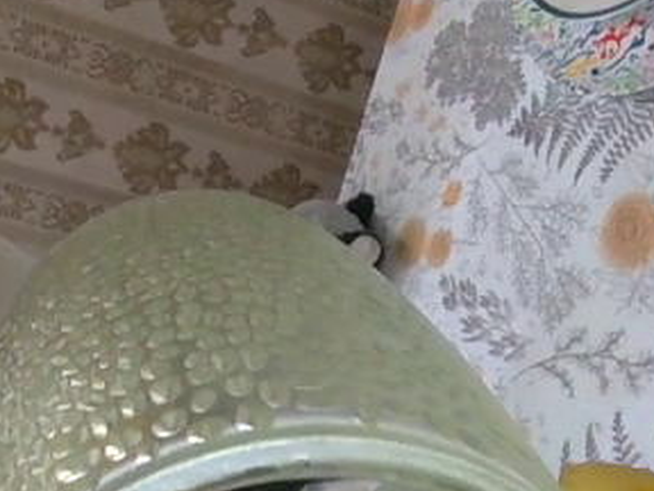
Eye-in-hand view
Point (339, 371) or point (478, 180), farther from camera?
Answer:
point (478, 180)
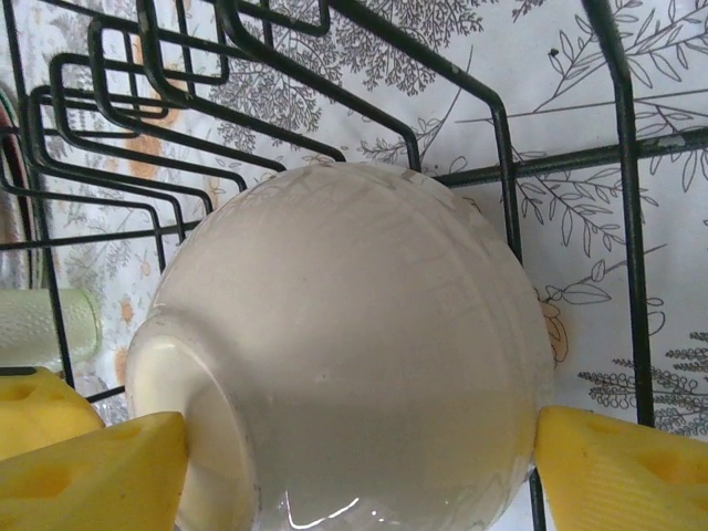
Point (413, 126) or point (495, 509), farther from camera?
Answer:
point (413, 126)
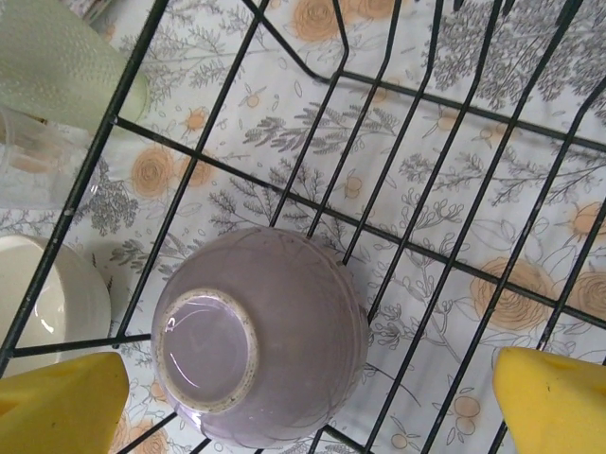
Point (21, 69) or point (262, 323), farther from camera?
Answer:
point (21, 69)
